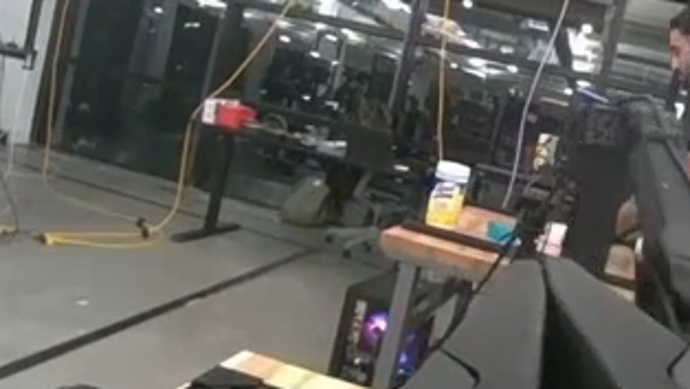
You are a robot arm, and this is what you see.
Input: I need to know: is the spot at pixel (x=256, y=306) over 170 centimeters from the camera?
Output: Yes.
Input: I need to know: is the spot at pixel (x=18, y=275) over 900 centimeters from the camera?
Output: No.
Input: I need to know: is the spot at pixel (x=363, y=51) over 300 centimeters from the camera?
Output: Yes.
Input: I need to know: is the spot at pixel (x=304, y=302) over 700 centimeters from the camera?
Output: No.
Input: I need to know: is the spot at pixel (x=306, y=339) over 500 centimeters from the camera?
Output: No.
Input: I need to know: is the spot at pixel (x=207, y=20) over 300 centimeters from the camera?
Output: Yes.
